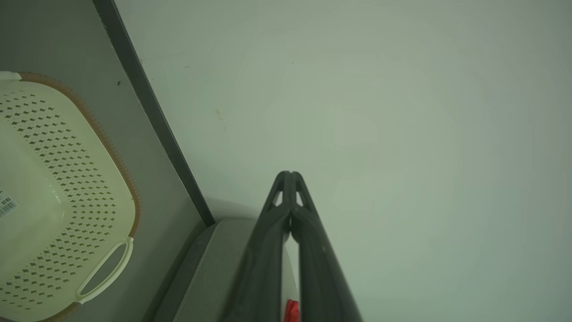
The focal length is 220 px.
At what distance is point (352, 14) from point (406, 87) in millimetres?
195

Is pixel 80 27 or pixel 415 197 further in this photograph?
pixel 415 197

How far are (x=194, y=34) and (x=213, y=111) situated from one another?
17.2 centimetres

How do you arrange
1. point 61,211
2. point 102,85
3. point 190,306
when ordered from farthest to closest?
point 190,306
point 102,85
point 61,211

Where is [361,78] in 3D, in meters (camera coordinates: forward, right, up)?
(0.484, 0.165, 0.209)

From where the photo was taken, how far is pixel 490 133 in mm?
489

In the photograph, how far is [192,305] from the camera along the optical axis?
1.908ft

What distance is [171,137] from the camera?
60.9cm

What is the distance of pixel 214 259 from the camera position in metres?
0.670

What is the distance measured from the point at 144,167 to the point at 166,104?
7.33 inches

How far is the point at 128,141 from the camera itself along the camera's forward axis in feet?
1.785

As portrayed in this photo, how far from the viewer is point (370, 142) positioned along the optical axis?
568 mm

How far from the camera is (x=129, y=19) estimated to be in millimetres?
446

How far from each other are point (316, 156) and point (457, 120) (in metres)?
0.344

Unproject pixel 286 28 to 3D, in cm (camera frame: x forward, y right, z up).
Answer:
(44.1, -0.3, 29.4)

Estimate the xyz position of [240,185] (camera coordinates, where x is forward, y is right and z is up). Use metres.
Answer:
(0.691, -0.150, -0.046)

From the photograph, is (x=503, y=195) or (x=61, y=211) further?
(x=503, y=195)

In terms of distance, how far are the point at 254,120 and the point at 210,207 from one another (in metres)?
0.377

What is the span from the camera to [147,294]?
1.919 feet

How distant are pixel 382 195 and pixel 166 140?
0.648 m

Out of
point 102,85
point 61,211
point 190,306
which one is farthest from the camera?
point 190,306

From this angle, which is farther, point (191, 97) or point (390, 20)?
point (191, 97)

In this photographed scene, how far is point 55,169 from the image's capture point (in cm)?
34.2
